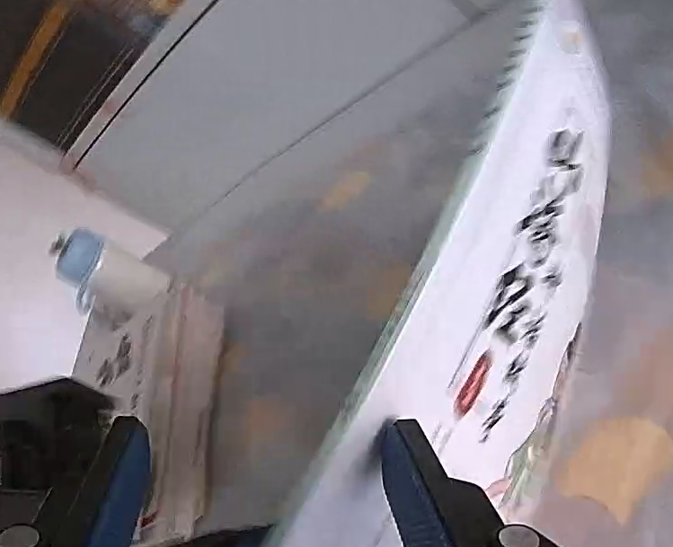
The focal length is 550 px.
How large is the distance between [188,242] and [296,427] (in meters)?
0.378

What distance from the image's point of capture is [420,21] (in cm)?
44.5

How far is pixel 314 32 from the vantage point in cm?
46.4

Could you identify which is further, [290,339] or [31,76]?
[31,76]

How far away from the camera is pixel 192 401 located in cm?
40.2

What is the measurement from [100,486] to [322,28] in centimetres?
45.2

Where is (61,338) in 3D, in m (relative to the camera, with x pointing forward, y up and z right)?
(1.644, -0.211, -0.890)

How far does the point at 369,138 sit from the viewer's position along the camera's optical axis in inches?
18.65

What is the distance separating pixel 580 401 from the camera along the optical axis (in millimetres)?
230

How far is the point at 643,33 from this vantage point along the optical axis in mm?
287

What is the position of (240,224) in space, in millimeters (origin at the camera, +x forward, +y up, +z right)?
(582, 53, -101)

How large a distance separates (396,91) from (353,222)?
137 millimetres

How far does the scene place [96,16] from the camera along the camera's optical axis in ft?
1.521

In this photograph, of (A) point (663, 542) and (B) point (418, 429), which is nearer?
(B) point (418, 429)

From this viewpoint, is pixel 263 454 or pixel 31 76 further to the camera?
pixel 31 76

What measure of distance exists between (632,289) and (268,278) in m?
0.320

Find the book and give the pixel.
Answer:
[532,283]

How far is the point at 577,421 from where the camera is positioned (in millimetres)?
227
